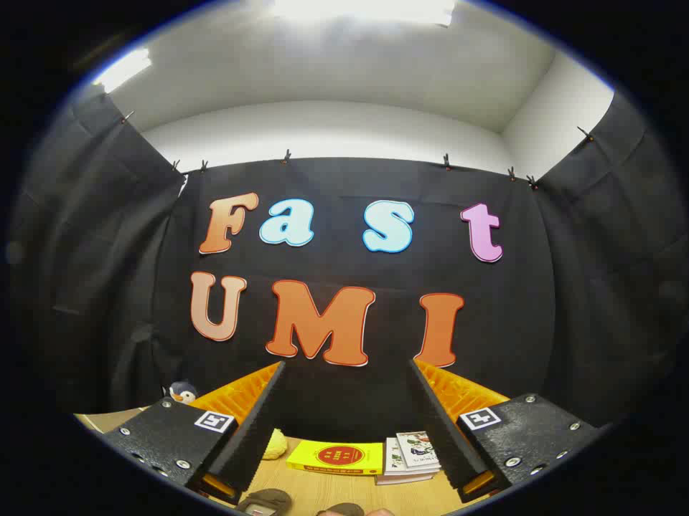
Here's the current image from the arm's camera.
**Camera-to-penguin toy located at (181, 392) range?**
472 millimetres

**please estimate depth for the point at (277, 97)**
1828 millimetres

**Does the point at (295, 167) or the point at (311, 236) sit farther from the camera?**
the point at (295, 167)

**Looking at this photo, what's the depth of the point at (369, 166)?**
1011 millimetres

**Which is closer to where the photo was taken from, the point at (225, 144) or the point at (320, 177)?**
the point at (320, 177)

**Range to the point at (401, 213)?**
886 millimetres

**How far off is the penguin toy located at (181, 392) from the point at (295, 167)?**
1177 millimetres

